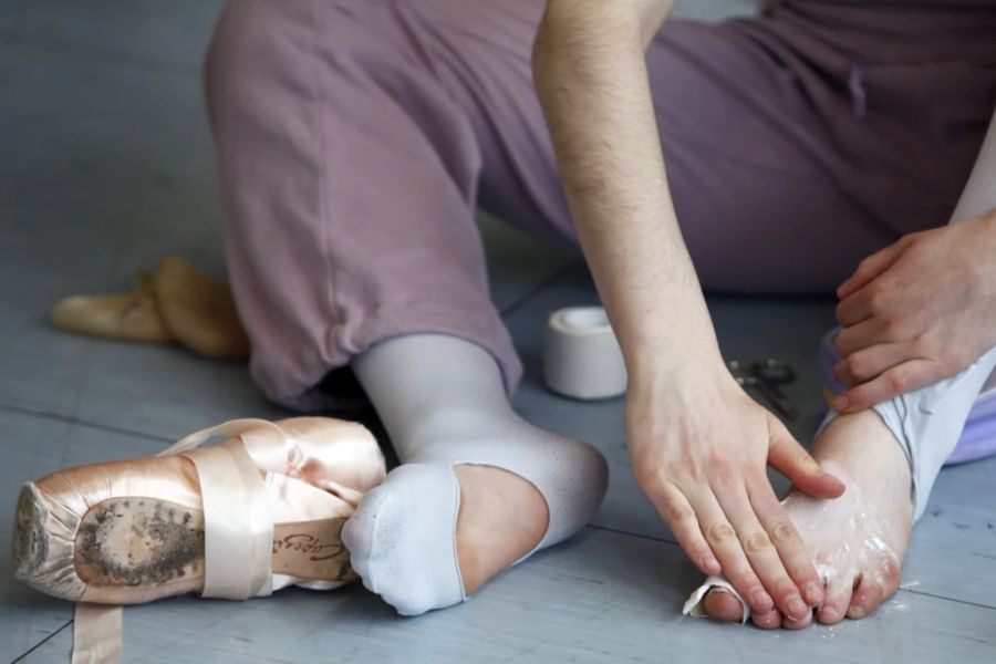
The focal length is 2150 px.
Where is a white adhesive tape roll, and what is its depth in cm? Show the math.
Pixel: (583, 354)
Opposite edges: (564, 309), (600, 397)
Span in pixels = sqrt((600 - 564)^2 + (397 - 309)^2) = 95 px
Real span: about 7.3 cm
Depth = focal length * real span / span in pixels = 2150 * 7.3 / 95 = 165.2 cm
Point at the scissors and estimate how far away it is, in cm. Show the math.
Pixel: (767, 381)
Opposite edges: (733, 360), (795, 407)
Span in pixels = sqrt((795 - 733)^2 + (407 - 360)^2) = 78 px
Real span: about 6.0 cm
Depth = focal length * real span / span in pixels = 2150 * 6.0 / 78 = 165.4 cm
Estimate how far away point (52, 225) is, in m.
1.984
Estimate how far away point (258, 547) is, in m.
1.330
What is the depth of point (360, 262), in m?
1.517
